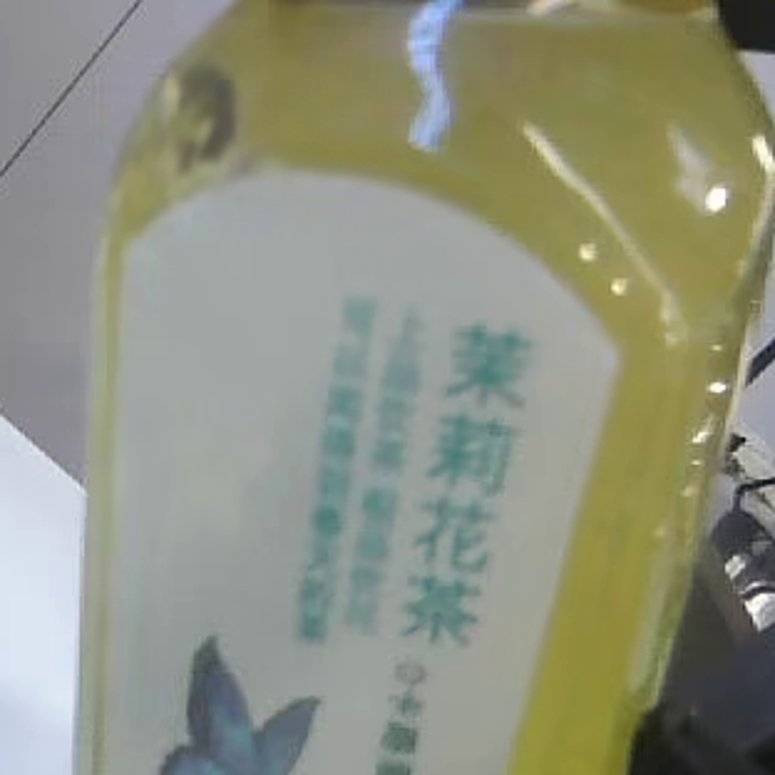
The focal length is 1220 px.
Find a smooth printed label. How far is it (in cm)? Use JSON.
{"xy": [366, 391], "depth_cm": 9.0}
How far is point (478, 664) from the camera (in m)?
0.098
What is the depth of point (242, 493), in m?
0.098
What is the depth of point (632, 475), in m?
0.092
